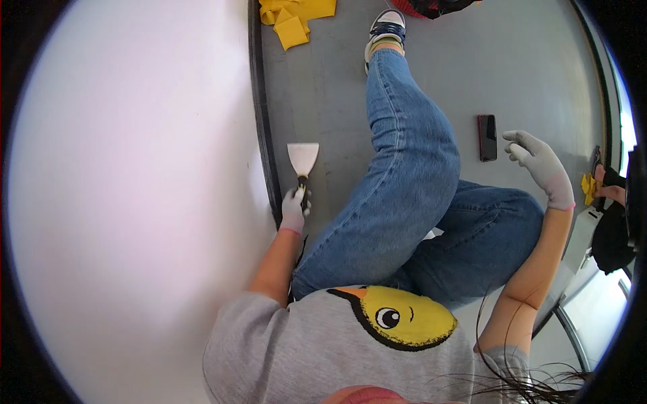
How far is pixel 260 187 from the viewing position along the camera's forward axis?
0.56 metres

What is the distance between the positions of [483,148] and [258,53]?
2.525 ft

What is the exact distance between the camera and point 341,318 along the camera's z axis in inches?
8.59

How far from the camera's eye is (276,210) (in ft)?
2.09

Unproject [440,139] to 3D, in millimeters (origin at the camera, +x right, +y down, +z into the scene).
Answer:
(143, -75, 225)

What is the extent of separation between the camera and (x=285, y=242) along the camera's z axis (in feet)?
1.59

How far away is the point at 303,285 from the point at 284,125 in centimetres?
45.6

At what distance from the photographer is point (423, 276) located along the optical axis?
0.36 meters

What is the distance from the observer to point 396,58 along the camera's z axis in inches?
13.08

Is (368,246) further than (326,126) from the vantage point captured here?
No

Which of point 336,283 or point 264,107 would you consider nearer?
point 336,283

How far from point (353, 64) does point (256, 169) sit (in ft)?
1.35

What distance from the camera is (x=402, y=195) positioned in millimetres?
248

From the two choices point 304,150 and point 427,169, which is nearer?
point 427,169

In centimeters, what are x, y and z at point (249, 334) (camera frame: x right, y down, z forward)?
(-8.7, 15.3, 18.7)

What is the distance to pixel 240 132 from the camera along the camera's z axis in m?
0.45

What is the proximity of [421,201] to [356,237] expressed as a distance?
0.11m

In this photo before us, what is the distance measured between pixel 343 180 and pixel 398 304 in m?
0.44

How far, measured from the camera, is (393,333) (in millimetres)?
197

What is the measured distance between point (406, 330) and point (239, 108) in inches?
21.20

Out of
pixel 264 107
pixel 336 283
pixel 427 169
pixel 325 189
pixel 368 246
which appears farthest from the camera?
pixel 325 189

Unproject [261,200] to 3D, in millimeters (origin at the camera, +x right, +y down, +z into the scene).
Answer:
(-181, 2, 561)

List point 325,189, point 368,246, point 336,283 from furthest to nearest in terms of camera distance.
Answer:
point 325,189 > point 336,283 > point 368,246
